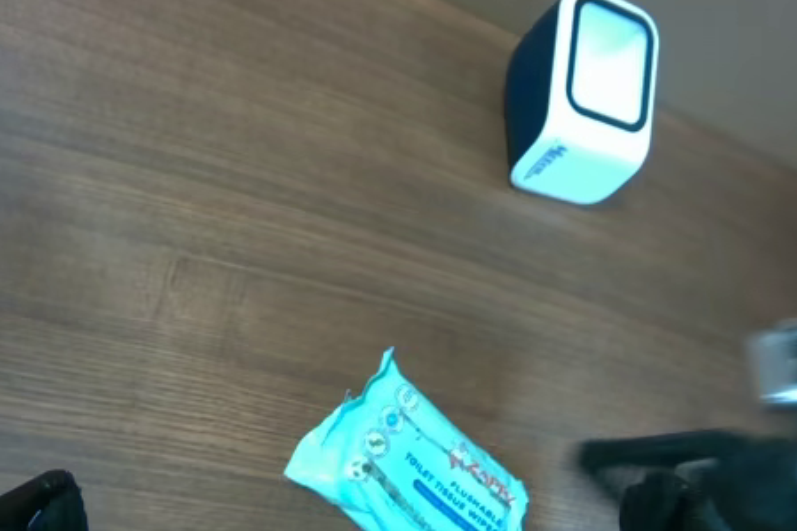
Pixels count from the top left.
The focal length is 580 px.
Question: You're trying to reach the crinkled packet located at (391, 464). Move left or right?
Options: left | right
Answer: right

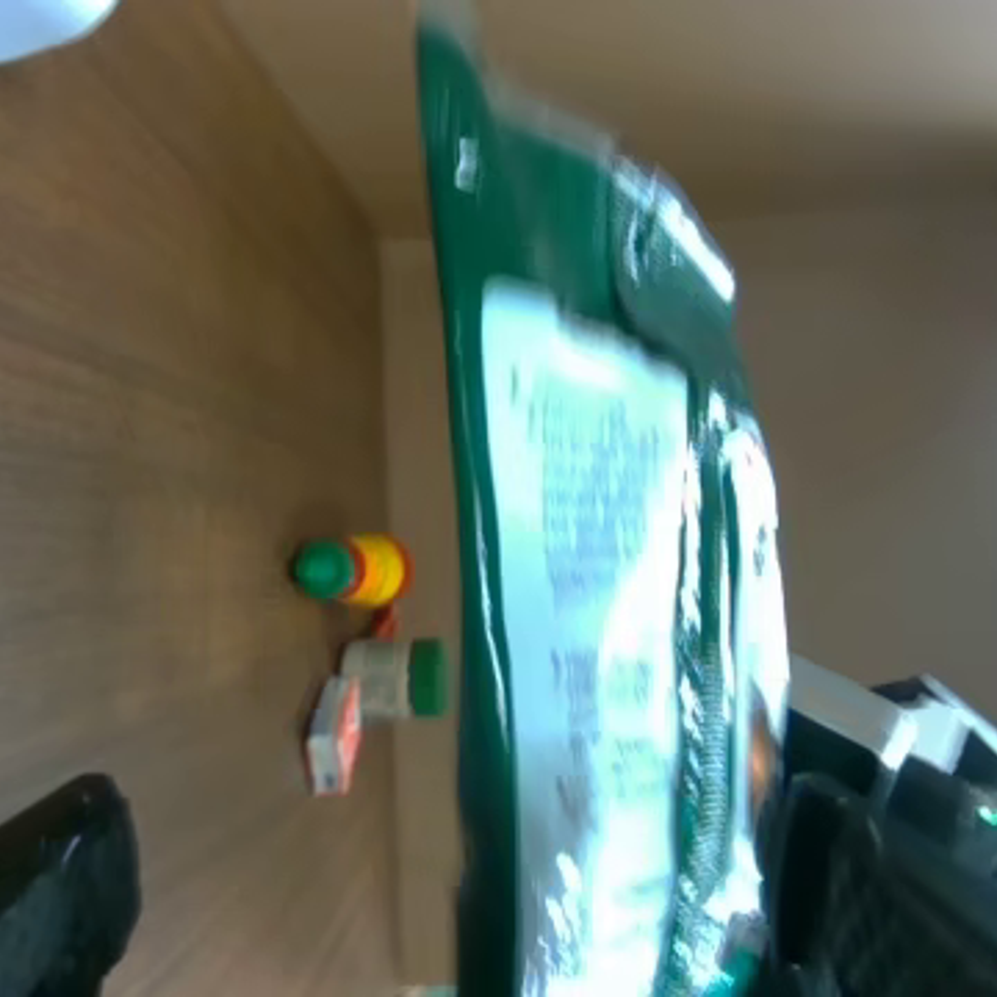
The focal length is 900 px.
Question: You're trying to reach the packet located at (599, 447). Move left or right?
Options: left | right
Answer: right

